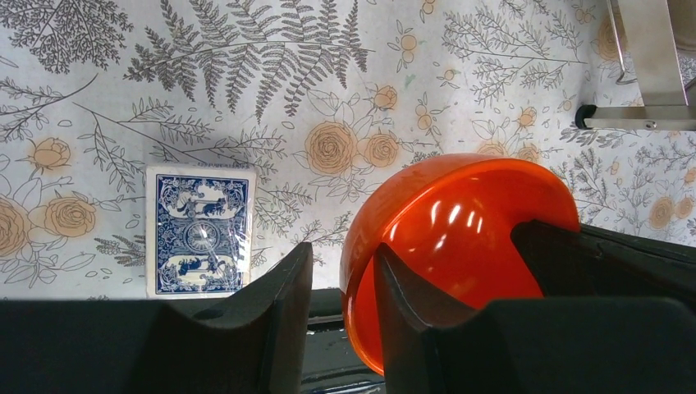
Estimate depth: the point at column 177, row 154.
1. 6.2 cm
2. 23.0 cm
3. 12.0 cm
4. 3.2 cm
2
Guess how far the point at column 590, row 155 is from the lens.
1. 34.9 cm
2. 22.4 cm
1
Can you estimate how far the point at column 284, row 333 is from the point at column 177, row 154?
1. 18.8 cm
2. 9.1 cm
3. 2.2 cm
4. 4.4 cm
1
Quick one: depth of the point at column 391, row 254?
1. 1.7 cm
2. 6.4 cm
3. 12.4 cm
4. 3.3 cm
3
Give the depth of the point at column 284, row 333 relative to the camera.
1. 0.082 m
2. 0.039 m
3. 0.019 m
1
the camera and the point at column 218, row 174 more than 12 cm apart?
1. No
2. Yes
2
